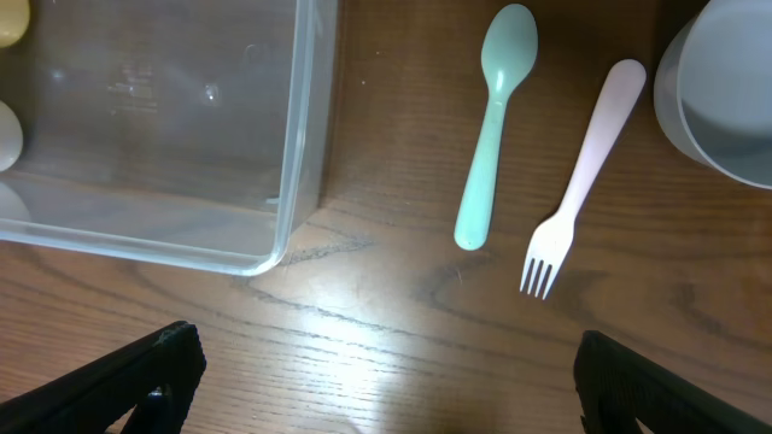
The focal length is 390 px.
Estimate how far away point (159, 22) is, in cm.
27.0
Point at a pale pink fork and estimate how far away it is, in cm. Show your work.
Location: (550, 240)
Edges: (528, 293), (633, 60)
Size in pixels = √((633 − 528)² + (293 − 60)²) = 256 px
Physical size ≈ 16.1 cm
Depth = focal length × physical size ÷ size in pixels = 390 × 16.1 ÷ 256 = 24.5 cm
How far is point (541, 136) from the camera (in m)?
0.255
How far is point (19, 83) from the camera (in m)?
0.289
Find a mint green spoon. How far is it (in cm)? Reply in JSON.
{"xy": [510, 47], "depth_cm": 24.1}
